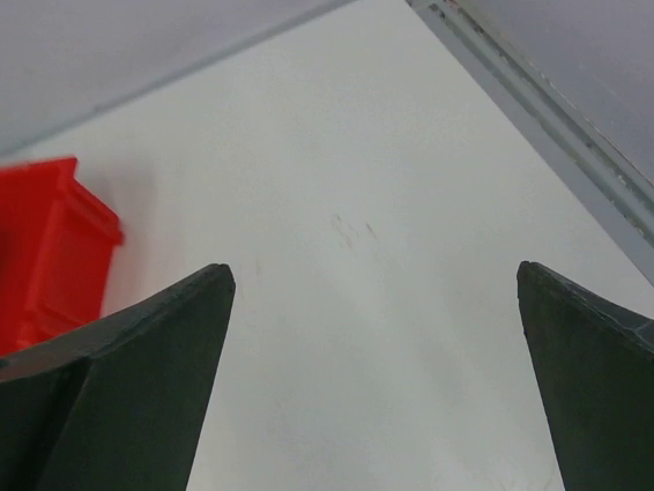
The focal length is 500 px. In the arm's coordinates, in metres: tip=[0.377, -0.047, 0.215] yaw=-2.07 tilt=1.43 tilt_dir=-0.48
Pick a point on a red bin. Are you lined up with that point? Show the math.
Red bin: at (9, 236)
Spot straight below the gripper: (417, 401)
Gap right in the picture ≈ -0.336 m
Gap up in the picture ≈ 0.137 m
Picture right, in the arm's axes = (cos(yaw), sin(yaw)) = (cos(-2.07), sin(-2.07)) = (-0.479, -0.878)
Picture up, in the arm's axes = (-sin(yaw), cos(yaw)) = (0.878, -0.479)
Move = gap right × picture right + gap up × picture up = -0.336 × (-0.479, -0.878) + 0.137 × (0.878, -0.479) = (0.281, 0.229) m
Goal = tip + move = (0.377, -0.047) + (0.281, 0.229) = (0.658, 0.182) m
Distance to move = √(0.281² + 0.229²) = 0.362 m
Lined up (within 0.02 m)? 0.362 ≥ 0.02, so no
